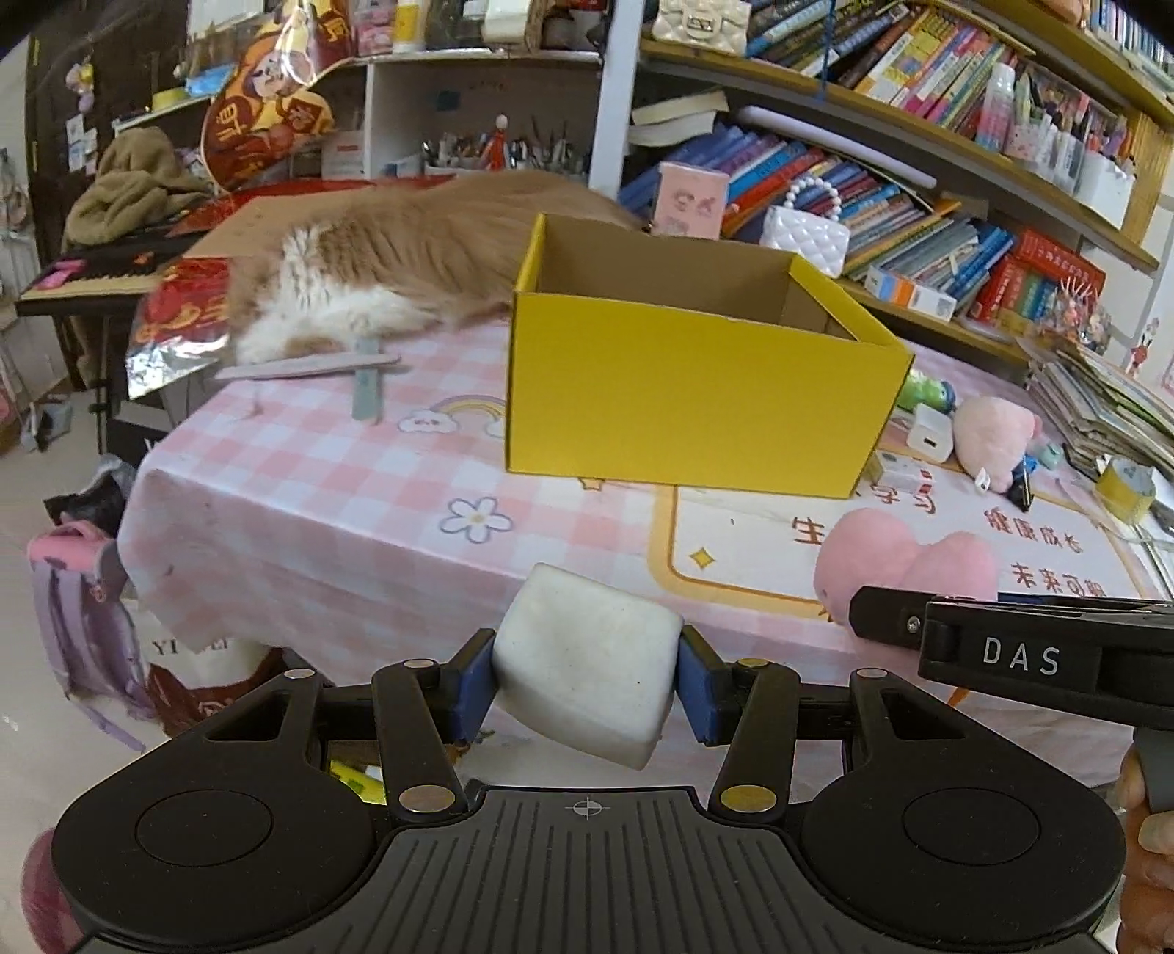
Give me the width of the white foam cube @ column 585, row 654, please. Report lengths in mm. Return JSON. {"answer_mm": 47}
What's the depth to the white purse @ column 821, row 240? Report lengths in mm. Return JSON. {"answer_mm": 662}
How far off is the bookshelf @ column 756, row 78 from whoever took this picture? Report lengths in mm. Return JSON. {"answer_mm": 556}
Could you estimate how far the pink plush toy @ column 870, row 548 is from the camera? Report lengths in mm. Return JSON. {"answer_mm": 185}
